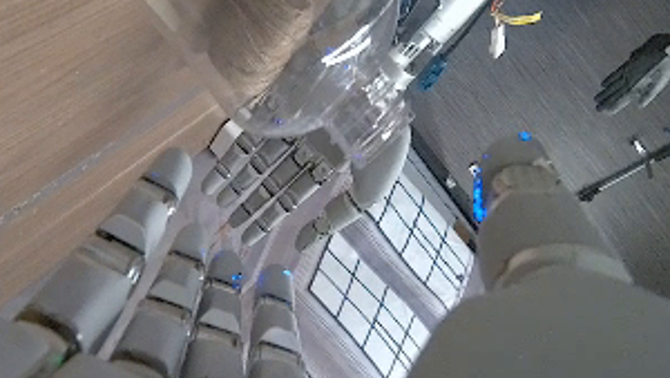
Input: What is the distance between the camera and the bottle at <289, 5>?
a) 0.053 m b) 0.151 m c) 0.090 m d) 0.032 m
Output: b)
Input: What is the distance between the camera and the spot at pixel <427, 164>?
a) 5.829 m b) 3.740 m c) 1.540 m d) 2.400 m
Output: d)
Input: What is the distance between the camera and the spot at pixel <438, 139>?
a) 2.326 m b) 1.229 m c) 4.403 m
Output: a)
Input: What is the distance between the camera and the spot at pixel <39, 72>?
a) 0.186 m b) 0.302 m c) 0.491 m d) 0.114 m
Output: b)
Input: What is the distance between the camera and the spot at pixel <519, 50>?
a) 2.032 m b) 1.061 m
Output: a)
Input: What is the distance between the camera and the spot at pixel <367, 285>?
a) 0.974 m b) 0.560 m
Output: a)
